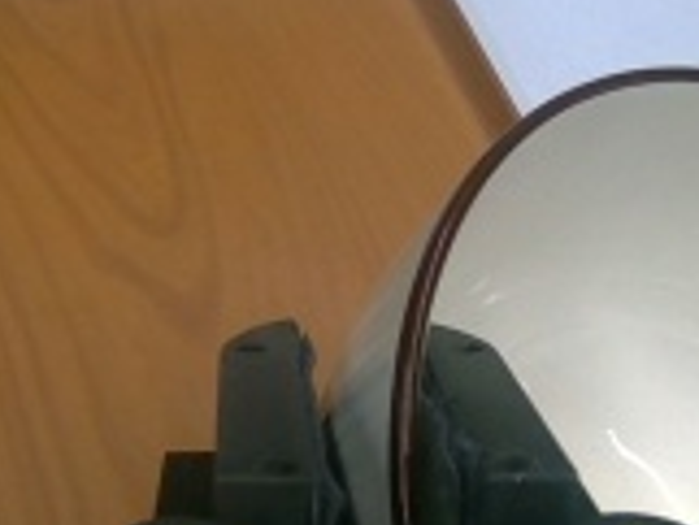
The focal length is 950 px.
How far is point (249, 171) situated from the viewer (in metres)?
0.31

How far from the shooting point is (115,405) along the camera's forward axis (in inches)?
9.99

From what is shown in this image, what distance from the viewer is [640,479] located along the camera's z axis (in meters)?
0.17

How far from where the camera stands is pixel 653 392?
168 millimetres

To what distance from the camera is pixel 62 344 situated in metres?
0.26

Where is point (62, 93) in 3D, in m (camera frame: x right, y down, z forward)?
(-0.095, -0.055, 0.308)

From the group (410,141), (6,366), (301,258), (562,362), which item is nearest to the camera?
(562,362)

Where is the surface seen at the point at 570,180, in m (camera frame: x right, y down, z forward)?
(0.031, -0.012, 0.141)

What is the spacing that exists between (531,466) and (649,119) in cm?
7.4

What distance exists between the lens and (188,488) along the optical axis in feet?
0.27

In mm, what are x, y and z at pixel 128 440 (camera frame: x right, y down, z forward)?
(-60, 48, 249)

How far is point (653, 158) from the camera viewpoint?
144 millimetres

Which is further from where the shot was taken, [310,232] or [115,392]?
[310,232]

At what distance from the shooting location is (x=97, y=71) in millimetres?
316

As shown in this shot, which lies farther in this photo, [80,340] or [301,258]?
[301,258]

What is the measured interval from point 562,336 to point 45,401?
14.8 cm

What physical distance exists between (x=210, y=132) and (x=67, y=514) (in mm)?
135

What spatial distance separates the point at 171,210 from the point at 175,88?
0.164ft

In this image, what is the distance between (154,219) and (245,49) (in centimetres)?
8.0

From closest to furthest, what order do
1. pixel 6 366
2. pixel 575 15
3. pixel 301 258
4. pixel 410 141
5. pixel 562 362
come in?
1. pixel 562 362
2. pixel 6 366
3. pixel 301 258
4. pixel 410 141
5. pixel 575 15

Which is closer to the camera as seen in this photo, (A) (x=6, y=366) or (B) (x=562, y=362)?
(B) (x=562, y=362)

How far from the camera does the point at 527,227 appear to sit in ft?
0.48

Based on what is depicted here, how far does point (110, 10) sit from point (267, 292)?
0.12 m
